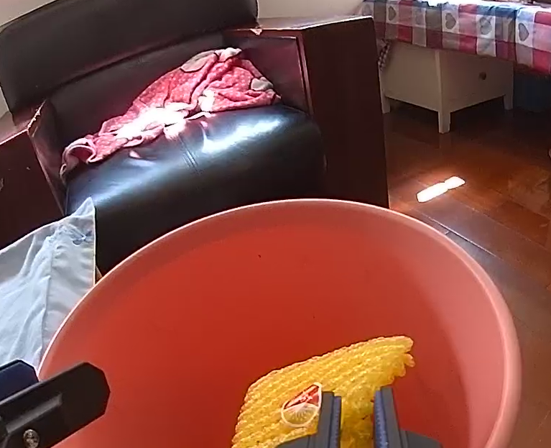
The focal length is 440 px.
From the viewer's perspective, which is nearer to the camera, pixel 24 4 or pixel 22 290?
pixel 22 290

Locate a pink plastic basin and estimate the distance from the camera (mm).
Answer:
[498,311], 160 mm

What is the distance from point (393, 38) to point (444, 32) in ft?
0.882

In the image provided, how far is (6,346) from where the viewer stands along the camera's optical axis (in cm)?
28.9

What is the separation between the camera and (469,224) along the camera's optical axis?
3.509 ft

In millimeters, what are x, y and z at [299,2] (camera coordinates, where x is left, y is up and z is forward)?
(-56, 844, 1538)

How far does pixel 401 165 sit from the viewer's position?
1.422 meters

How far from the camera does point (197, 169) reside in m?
0.860

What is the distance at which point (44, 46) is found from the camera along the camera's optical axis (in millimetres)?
1084

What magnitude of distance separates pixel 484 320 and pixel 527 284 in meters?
0.808

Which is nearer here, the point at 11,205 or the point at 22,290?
the point at 22,290

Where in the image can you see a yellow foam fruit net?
(325, 397)

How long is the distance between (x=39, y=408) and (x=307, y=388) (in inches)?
3.50

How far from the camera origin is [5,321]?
0.320 meters

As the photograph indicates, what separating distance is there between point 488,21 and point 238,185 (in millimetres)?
951

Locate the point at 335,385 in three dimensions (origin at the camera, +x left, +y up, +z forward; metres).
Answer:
(-0.018, -0.051, 0.132)

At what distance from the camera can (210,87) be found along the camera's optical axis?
3.667 feet

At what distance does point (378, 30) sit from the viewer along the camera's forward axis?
164.4 cm

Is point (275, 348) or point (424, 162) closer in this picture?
point (275, 348)
